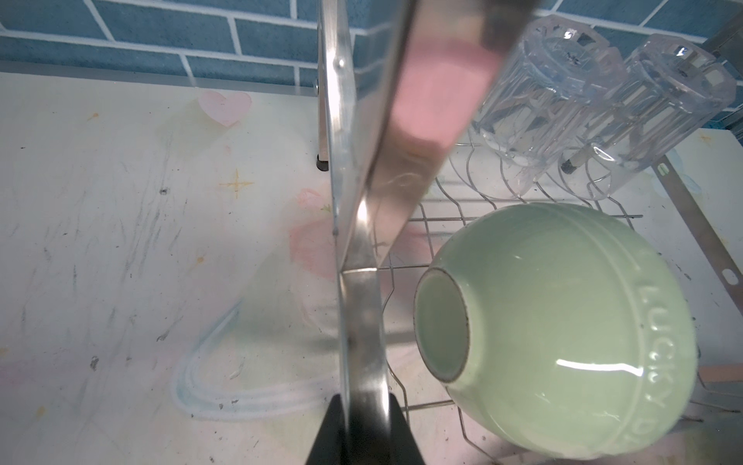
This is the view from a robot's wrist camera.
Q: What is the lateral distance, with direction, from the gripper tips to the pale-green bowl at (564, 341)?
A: About 2.7 in to the right, I think.
